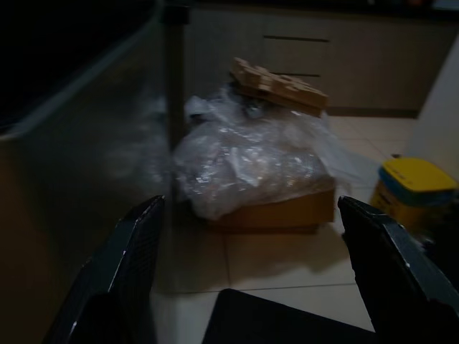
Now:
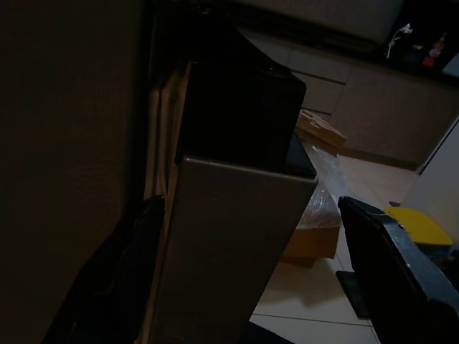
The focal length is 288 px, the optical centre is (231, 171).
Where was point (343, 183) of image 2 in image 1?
[333, 144]
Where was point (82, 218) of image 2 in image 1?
out of view
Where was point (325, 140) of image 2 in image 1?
[307, 103]
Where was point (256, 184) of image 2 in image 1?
out of view
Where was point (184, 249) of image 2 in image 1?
out of view
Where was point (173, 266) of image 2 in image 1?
out of view
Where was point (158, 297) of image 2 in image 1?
out of view
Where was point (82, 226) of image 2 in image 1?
out of view
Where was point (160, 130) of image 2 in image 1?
out of view
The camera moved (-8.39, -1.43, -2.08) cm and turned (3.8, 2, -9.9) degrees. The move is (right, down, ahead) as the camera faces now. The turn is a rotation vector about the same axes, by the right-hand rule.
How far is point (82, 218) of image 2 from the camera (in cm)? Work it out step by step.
Match in image 1: out of view, so can't triangulate
Depth by eye ≈ 11.0 cm
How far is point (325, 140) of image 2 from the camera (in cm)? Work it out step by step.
Match in image 1: (307, 103)
Lens distortion: small
Corrected for the turn = (307, 103) rotated by (-3.8, -2, 9.9) degrees = (304, 136)
Parallax in x = 304 - 325 = -21 px
Pixels from centre = 304 - 231 = 73 px
Depth = (focal length · move right - pixels from centre · move ahead) / parallax = (288 · (-8.39) - 73 · (-2.08)) / (-21) = (-2416.32 - (-151.84)) / (-21) = -2264.48 / (-21) = 107.8 cm
